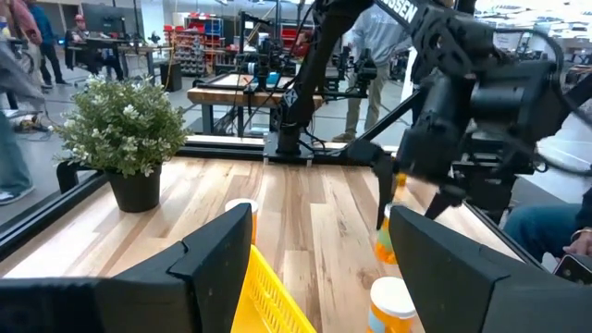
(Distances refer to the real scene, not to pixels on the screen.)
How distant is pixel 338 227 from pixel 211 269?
0.44 meters

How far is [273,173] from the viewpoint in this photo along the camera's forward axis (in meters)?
0.68

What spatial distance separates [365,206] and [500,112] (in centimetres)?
30.4

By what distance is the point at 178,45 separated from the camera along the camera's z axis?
4.01m

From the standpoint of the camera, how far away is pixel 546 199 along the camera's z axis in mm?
2500

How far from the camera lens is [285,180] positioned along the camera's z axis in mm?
649

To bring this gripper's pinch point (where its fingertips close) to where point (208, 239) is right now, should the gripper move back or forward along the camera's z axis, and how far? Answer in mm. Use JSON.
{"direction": "back", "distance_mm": 34}

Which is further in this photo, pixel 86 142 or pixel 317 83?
pixel 317 83

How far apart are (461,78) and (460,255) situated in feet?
1.06

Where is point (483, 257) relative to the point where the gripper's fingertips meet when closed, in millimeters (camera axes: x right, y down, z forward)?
(32, 1, -42)

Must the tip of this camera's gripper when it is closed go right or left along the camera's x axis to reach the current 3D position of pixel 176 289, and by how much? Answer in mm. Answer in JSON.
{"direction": "left", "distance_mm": 32}

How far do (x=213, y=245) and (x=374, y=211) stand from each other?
506mm

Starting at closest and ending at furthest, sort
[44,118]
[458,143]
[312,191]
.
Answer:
[458,143] → [312,191] → [44,118]

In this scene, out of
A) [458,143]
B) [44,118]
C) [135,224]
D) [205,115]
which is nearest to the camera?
[458,143]

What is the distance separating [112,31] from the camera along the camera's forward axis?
12.670 feet

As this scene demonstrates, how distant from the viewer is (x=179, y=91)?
429.2 cm

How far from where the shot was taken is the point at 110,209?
499 mm

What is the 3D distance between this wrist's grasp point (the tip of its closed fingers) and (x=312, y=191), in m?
0.50

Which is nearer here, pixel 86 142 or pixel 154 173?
pixel 86 142

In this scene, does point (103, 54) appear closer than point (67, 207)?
No

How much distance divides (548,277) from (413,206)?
543 mm

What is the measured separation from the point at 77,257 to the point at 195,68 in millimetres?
4211

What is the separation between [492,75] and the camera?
309mm

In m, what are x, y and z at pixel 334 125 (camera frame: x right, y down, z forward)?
(0.427, -0.512, 3.520)

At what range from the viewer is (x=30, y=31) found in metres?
3.24

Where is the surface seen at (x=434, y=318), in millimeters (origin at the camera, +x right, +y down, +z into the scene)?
(37, 40, 80)

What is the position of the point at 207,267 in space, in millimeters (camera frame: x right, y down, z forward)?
(-20, 22, 67)
